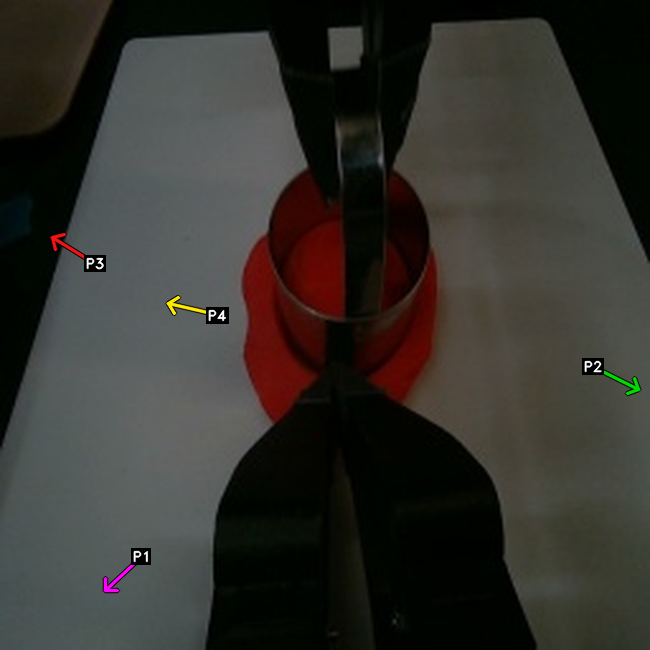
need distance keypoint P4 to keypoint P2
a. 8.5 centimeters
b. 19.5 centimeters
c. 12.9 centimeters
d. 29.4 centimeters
b. 19.5 centimeters
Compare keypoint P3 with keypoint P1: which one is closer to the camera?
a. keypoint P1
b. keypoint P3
a. keypoint P1
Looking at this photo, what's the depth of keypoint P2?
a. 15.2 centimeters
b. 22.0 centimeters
a. 15.2 centimeters
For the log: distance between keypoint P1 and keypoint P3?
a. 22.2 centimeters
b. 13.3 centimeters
b. 13.3 centimeters
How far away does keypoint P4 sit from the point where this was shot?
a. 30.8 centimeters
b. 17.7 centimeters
b. 17.7 centimeters
